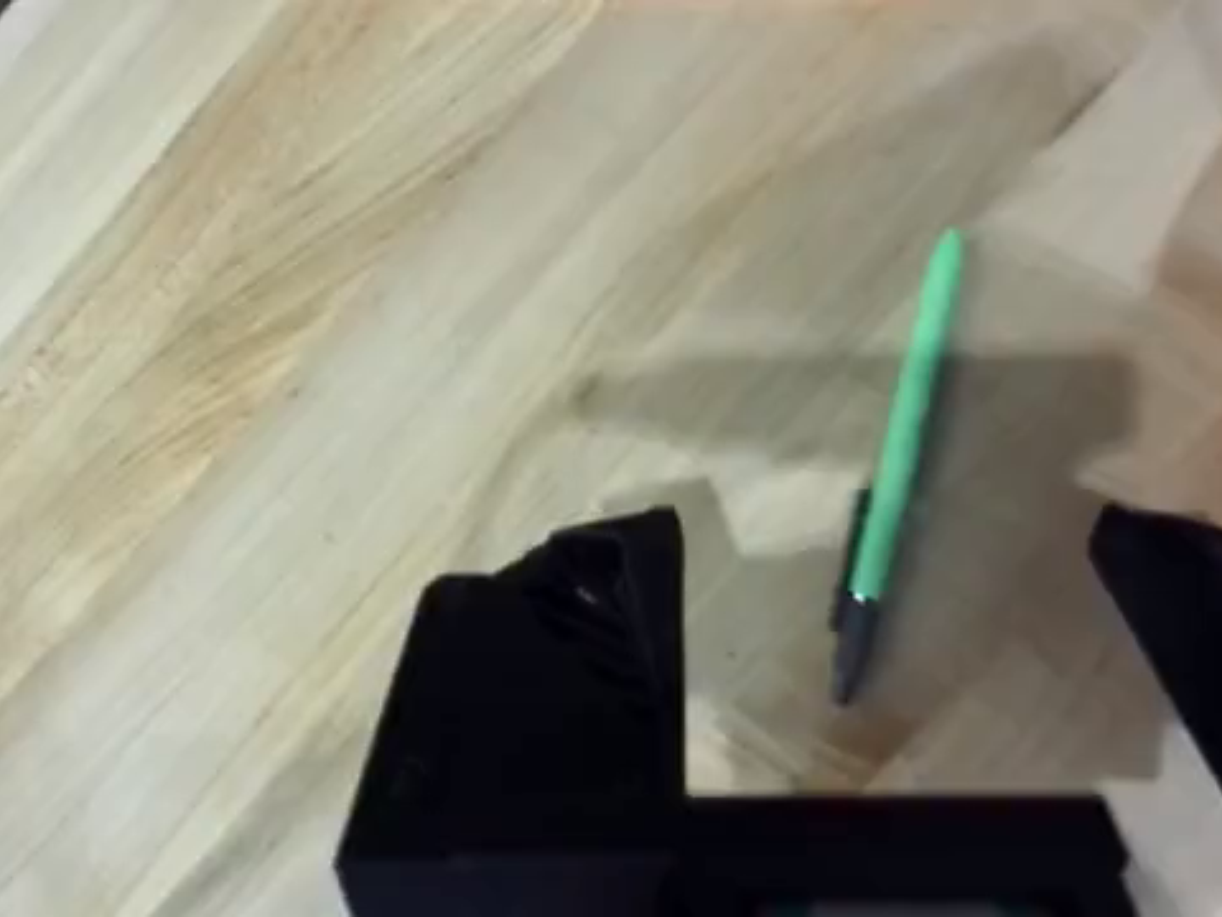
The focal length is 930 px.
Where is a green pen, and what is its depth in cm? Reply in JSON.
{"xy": [879, 510], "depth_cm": 27.7}
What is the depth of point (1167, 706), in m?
0.268
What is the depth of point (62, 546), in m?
0.326
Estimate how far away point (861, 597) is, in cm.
27.4
